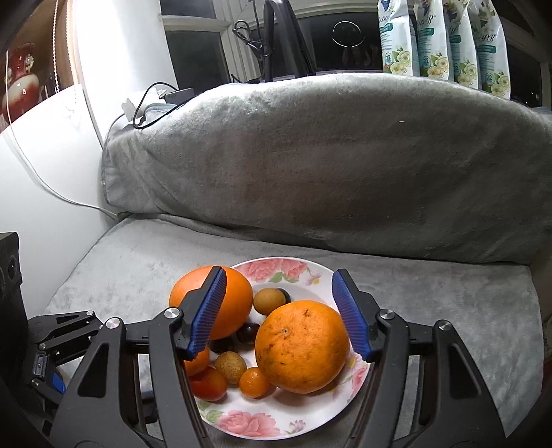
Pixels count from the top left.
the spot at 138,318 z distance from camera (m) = 0.215
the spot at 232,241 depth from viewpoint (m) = 0.304
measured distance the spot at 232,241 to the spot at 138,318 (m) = 0.180
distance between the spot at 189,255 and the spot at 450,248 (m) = 0.349
